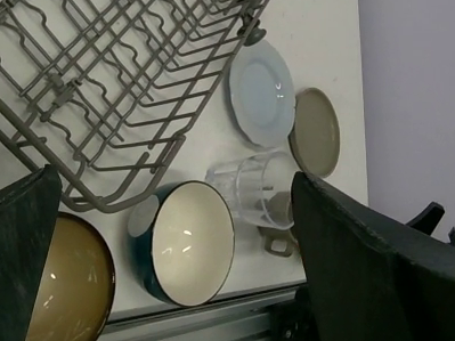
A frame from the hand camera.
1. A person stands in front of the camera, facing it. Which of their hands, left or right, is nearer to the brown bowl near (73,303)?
Right
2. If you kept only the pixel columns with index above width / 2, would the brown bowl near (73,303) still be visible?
No
